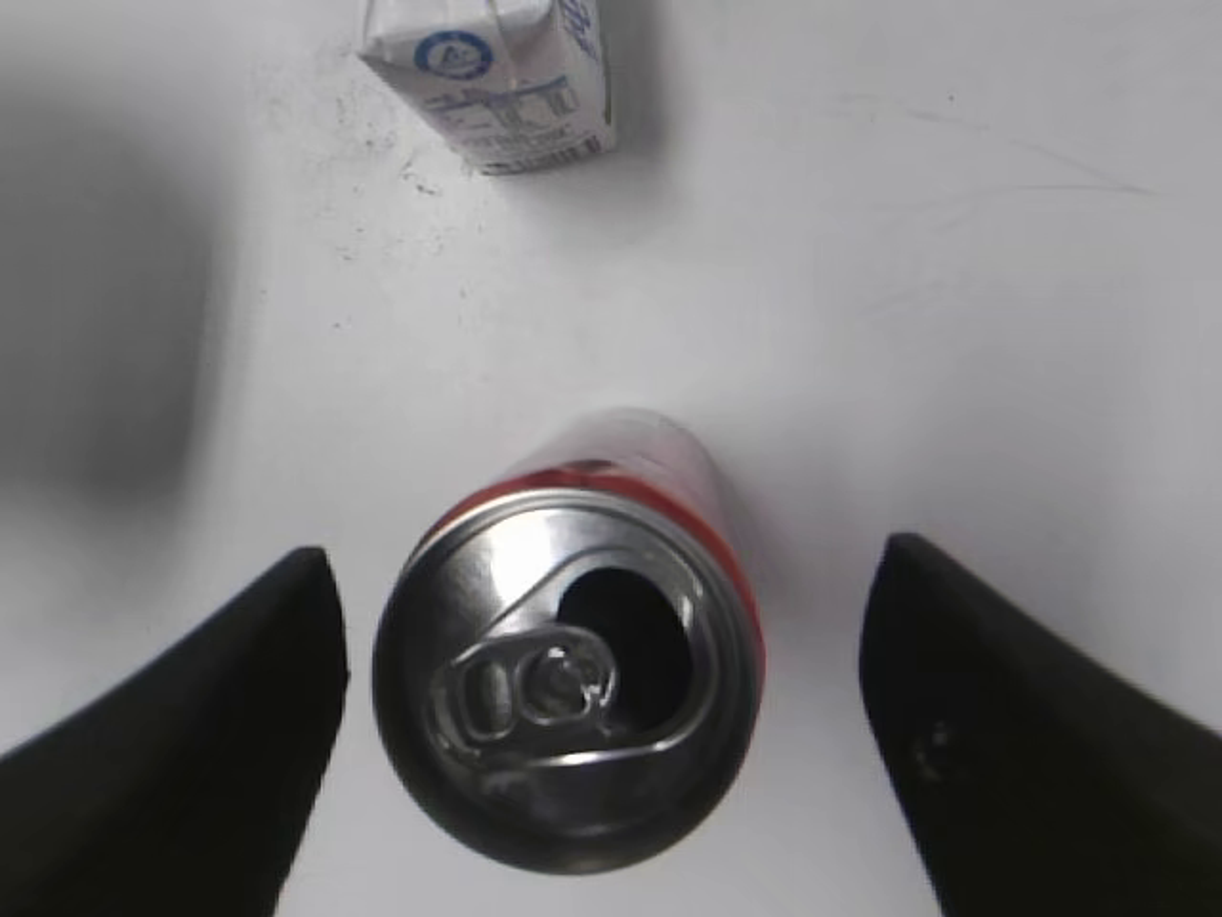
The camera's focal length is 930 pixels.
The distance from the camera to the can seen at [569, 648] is thirteen centimetres.
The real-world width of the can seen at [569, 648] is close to five centimetres.
